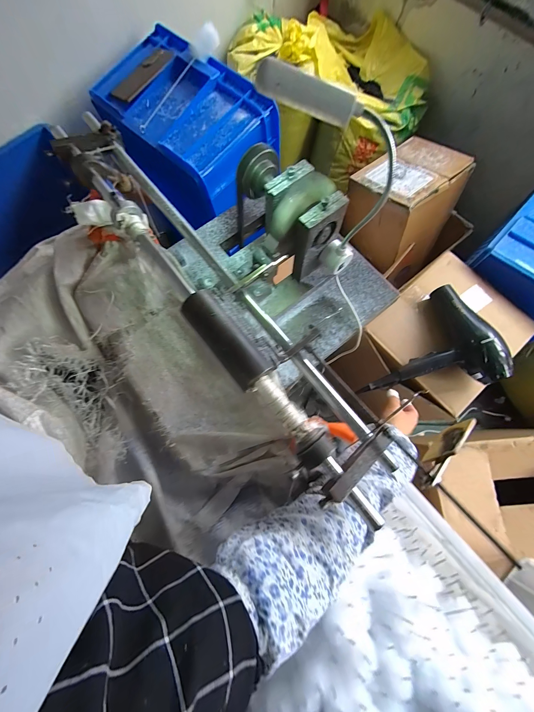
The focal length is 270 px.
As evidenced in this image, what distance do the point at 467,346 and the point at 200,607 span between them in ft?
1.917

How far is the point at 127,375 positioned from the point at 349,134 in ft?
3.258

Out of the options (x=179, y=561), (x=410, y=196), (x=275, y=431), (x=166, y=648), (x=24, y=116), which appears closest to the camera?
(x=166, y=648)

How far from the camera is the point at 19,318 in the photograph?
1.276ft

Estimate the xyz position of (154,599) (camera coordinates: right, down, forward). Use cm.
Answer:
(-8.6, 18.5, 20.3)

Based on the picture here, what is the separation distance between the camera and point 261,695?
348 mm

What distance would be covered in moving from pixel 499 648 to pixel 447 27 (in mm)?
1420

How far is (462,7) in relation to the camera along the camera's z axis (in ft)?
2.324

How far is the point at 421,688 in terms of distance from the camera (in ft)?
1.168

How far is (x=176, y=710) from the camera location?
0.490ft

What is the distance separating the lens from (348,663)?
0.325 metres

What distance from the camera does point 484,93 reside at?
784 mm

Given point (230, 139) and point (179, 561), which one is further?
point (230, 139)

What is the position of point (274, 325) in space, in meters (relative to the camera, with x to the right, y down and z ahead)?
(0.009, -0.037, 0.325)

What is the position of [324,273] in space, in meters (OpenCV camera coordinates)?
(0.093, -0.133, 0.432)

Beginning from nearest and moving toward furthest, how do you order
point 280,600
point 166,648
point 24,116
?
point 166,648
point 280,600
point 24,116

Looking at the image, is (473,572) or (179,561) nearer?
(179,561)

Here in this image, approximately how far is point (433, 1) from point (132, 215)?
1100 mm

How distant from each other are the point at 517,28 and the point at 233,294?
1.057 metres

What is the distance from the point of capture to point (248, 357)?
0.277 meters

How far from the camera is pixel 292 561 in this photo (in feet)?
0.804

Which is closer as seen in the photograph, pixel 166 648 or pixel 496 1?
pixel 166 648

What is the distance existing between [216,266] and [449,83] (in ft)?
3.535
